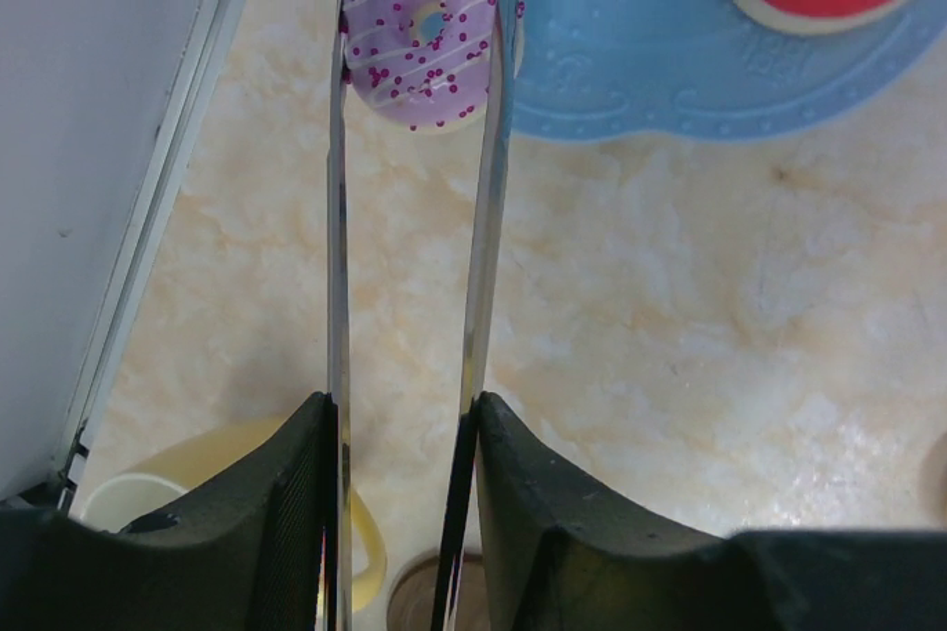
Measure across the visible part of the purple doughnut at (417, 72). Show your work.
Real span ≈ 3.4 cm
Edges: (347, 66), (489, 66)
Span in pixels = 489 - 347 = 142 px
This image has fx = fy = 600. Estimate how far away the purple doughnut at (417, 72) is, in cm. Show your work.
Distance = focal length × real span / span in pixels = 600 × 3.4 / 142 = 14.4 cm
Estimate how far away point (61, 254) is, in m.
0.345
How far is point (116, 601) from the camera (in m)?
0.040
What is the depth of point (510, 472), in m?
0.096
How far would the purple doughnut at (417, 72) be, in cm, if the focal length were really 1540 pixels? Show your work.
Distance = focal length × real span / span in pixels = 1540 × 3.4 / 142 = 36.9 cm
